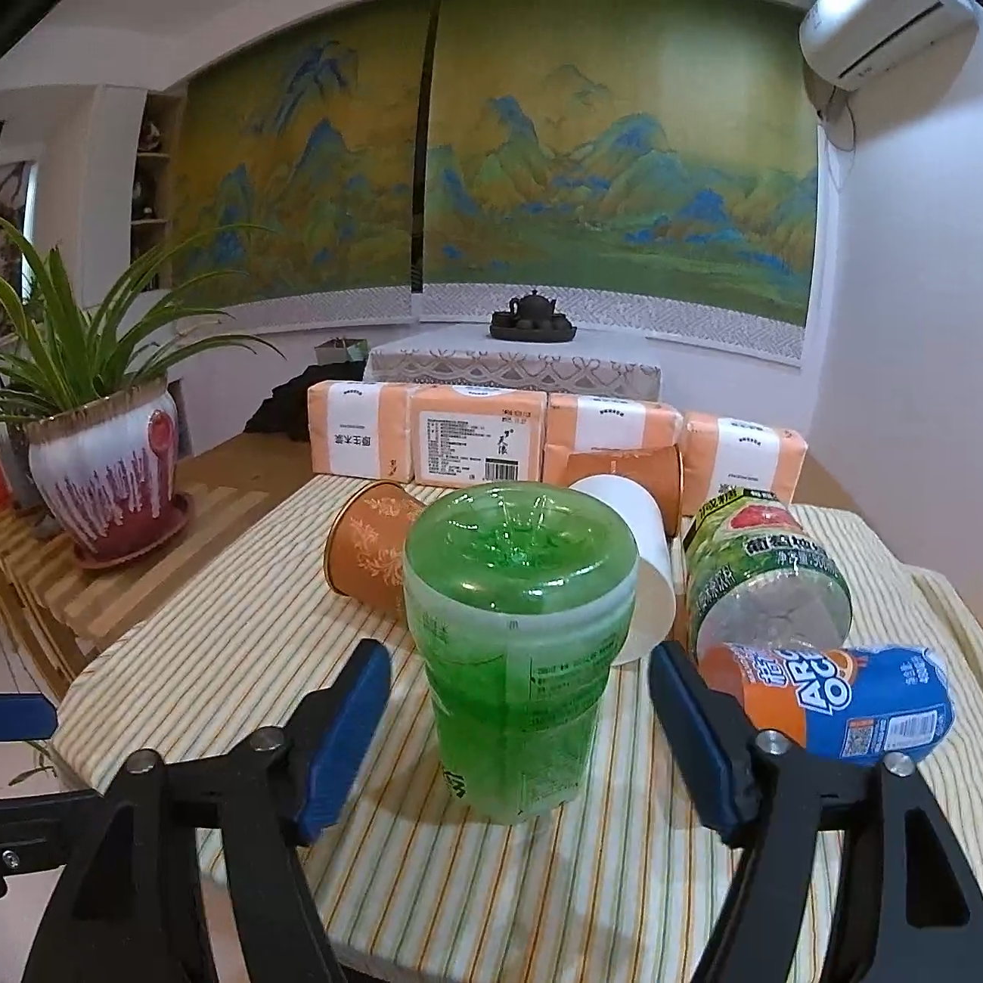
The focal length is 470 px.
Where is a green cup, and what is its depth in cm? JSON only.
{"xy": [519, 649], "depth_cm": 10.5}
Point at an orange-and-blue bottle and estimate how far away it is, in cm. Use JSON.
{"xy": [841, 703], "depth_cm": 13.5}
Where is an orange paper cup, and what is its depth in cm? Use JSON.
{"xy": [372, 545], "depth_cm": 22.9}
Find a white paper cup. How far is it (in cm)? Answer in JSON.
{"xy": [652, 552], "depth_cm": 21.6}
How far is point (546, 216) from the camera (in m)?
1.408
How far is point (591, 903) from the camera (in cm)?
12.6
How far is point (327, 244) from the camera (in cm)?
155.4
